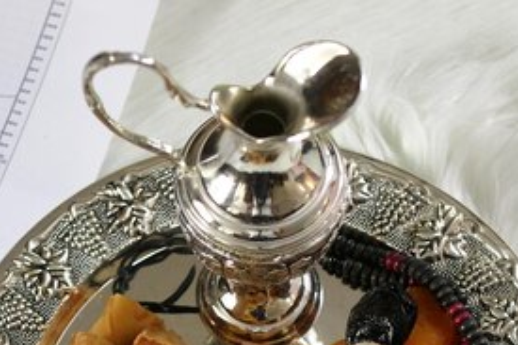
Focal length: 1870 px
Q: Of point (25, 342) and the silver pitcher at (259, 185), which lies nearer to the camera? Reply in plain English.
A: The silver pitcher at (259, 185), by the look of it.
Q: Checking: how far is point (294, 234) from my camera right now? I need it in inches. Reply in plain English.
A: Depth: 30.7 in.
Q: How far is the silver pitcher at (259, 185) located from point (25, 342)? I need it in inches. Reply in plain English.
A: The distance is about 7.0 in.
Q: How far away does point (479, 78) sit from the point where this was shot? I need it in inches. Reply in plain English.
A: 37.2 in, roughly.
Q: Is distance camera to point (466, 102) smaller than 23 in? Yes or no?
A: No
